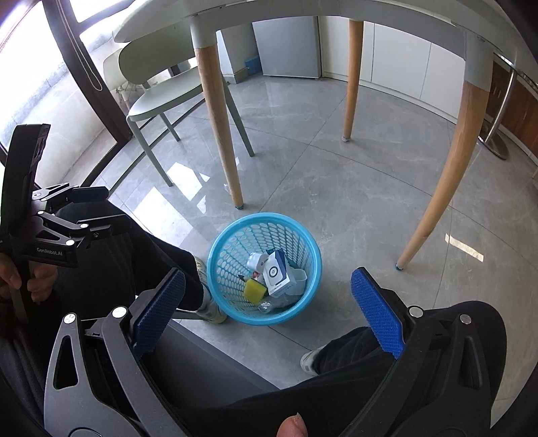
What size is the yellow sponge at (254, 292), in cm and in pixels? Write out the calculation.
Physical size ≈ 6.1 cm
Edge pixels: (244, 286), (263, 297)
Size in the image = sqrt((263 - 244)^2 + (297 - 286)^2) = 22 px
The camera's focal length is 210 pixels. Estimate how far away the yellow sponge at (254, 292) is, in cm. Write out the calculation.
Distance = focal length * physical size / size in the image = 210 * 6.1 / 22 = 58.2 cm
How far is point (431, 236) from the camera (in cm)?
63.4
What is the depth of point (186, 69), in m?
1.48
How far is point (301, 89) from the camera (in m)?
1.31
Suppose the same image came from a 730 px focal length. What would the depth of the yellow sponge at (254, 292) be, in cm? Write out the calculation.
Distance = focal length * physical size / size in the image = 730 * 6.1 / 22 = 202.4 cm
